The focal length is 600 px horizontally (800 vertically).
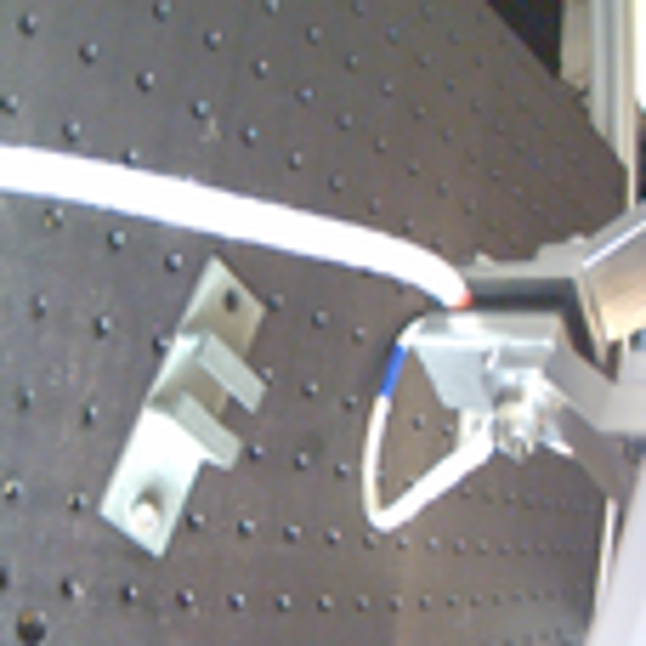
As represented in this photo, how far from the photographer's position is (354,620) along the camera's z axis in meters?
0.30

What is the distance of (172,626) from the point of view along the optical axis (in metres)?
0.24

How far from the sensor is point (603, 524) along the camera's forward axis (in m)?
0.49

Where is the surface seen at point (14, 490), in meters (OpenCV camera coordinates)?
(-0.114, 0.046, 0.200)

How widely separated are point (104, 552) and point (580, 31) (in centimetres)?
129.8

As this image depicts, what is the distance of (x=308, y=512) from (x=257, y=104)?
0.475 feet

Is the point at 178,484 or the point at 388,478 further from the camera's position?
the point at 388,478

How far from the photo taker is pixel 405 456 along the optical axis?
0.32 meters

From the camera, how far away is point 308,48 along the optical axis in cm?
28.5

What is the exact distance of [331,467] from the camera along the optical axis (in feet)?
0.95

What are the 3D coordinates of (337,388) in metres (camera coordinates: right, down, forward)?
(0.007, 0.024, 0.294)

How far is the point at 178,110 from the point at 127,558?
0.456ft

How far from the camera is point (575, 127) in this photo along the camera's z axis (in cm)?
45.5

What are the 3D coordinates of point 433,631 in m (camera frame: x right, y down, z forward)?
(0.066, 0.138, 0.339)

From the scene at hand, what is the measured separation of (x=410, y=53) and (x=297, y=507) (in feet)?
0.65

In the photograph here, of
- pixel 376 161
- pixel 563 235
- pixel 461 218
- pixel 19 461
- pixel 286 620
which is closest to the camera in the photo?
pixel 19 461

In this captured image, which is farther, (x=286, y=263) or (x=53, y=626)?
(x=286, y=263)

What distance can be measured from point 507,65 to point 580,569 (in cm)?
30.9

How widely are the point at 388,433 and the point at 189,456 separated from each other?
11.6cm

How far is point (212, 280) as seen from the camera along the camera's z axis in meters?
0.25

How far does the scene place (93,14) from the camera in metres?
0.22

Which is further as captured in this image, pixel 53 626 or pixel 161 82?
pixel 161 82

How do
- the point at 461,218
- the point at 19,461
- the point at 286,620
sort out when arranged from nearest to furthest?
1. the point at 19,461
2. the point at 286,620
3. the point at 461,218
